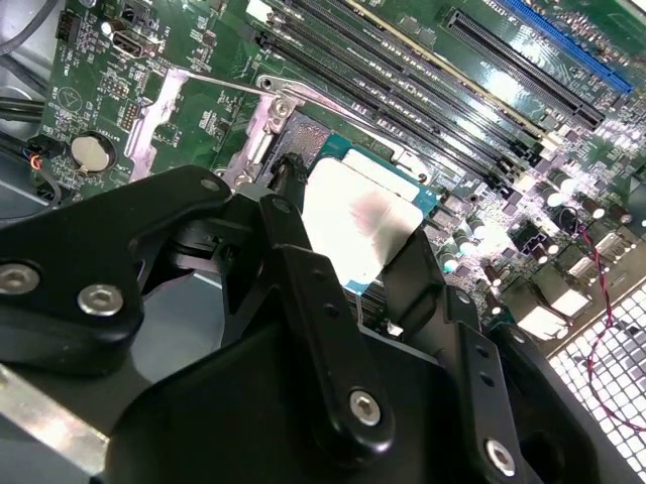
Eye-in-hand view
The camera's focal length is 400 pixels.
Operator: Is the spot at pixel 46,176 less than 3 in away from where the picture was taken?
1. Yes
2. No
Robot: 2.
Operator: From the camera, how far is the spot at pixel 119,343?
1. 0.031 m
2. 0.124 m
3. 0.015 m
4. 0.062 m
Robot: 4.
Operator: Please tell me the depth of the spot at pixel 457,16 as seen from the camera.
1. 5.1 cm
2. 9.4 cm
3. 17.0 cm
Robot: 3.
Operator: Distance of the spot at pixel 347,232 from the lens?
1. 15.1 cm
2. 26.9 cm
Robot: 1.
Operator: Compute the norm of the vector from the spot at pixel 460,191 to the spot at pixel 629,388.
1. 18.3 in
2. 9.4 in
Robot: 2.
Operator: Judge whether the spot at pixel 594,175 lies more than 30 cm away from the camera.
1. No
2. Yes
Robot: 1.
